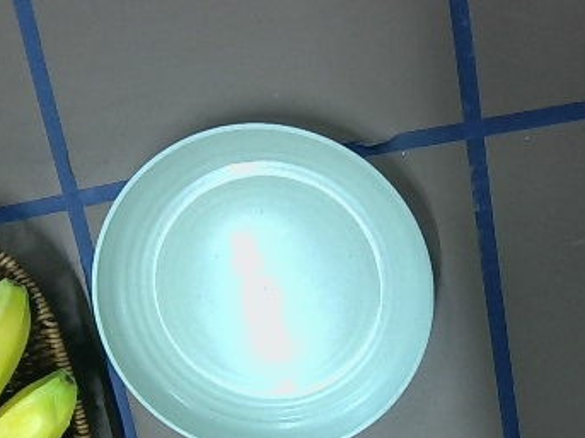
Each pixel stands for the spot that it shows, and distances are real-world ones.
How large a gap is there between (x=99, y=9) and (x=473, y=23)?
0.676 feet

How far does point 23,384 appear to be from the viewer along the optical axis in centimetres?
47.0

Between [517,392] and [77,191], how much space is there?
28.9 cm

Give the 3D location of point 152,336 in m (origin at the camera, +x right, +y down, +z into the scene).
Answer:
(-0.084, 0.071, 0.478)

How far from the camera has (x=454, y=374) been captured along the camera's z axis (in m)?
0.472

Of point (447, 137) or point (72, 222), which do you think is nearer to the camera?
point (447, 137)

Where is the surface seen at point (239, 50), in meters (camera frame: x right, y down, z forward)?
(-0.029, -0.093, 0.453)

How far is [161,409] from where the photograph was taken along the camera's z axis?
1.551 feet

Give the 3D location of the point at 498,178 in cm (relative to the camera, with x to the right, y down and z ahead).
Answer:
(11.6, -2.3, 44.9)

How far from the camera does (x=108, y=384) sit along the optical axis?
49.9 centimetres

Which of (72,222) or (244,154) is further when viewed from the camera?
(72,222)

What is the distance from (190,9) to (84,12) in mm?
60

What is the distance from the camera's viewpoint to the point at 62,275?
48.9 cm

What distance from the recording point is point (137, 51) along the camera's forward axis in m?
0.460

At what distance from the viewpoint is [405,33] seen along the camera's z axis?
442mm

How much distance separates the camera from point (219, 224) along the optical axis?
18.31 inches

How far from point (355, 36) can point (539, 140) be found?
11.6cm

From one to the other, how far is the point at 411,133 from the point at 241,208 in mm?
105

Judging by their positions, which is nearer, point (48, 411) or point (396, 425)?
point (48, 411)

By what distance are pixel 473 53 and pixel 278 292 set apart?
17.2 centimetres

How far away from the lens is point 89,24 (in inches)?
18.10
